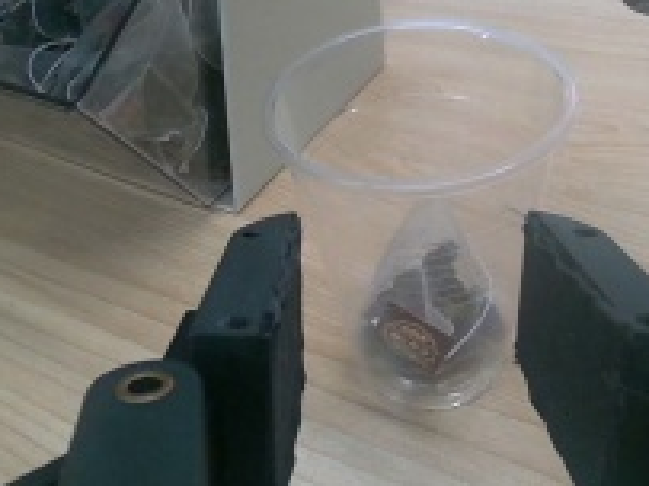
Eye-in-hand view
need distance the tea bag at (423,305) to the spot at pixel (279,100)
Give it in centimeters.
about 6.1 cm
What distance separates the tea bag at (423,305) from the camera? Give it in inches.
about 6.8 in
